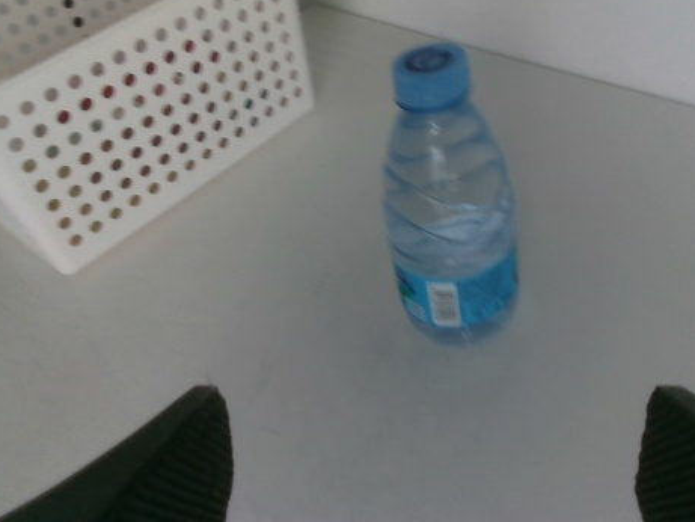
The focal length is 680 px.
What planar move lines the claw up with the basket @ [107, 85], no forward motion?
Answer: 19 centimetres to the left, 2 centimetres up.
Q: in the end effector's frame, how should the end effector translate to align with the blue cap @ [433, 79]?
Answer: 1 centimetre to the right, 4 centimetres up.
How far should I advance the hand so its fingertips are level with the blue cap @ [433, 79]?
Answer: Approximately 18 centimetres.
Tell me how much farther the gripper must advance to line up with the bottle @ [450, 196].
Answer: Approximately 19 centimetres.
